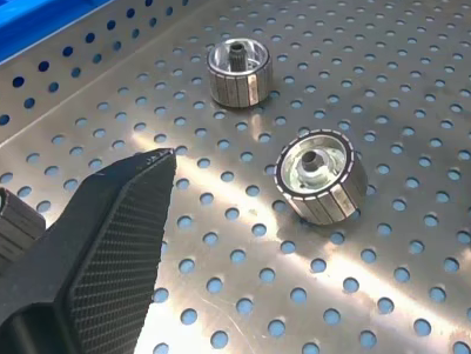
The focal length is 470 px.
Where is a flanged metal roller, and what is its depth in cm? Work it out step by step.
Position in the image: (321, 174)
Edges: (299, 138), (345, 218)
Size in the image = √((345 - 299)² + (218 - 138)²) = 92 px
True size ≈ 4.4 cm
Depth = focal length × true size / size in the image = 470 × 4.4 / 92 = 22.5 cm
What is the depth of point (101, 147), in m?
0.269
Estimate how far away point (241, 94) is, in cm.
27.9
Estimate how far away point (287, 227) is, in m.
0.227
